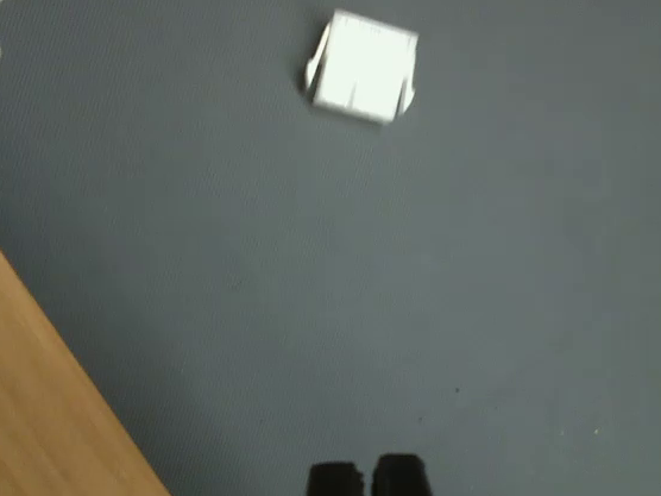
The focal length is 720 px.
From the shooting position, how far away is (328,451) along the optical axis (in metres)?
0.22

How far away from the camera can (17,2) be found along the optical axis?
19.5cm

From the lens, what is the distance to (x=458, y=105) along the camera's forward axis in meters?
0.22

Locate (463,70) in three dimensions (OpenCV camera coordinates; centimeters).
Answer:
(4.0, -5.4, 21.9)

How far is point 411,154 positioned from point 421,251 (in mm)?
30

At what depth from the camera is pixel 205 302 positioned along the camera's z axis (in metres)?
0.21

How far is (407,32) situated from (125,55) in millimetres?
82

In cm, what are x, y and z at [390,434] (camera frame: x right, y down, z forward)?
(1.8, 5.7, 22.1)

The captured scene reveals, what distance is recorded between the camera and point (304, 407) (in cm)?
21.6

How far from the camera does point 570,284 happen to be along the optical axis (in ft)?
0.75

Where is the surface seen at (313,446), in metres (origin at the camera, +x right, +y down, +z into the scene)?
(-0.005, 0.059, 0.217)

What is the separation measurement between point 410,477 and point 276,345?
0.12 metres

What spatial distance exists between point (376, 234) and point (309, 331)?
0.04 metres

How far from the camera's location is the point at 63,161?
0.20 meters

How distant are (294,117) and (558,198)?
0.285 ft

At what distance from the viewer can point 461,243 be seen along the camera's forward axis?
22.2cm

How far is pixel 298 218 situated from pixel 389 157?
0.108 feet

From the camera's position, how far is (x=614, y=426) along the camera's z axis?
0.23 m
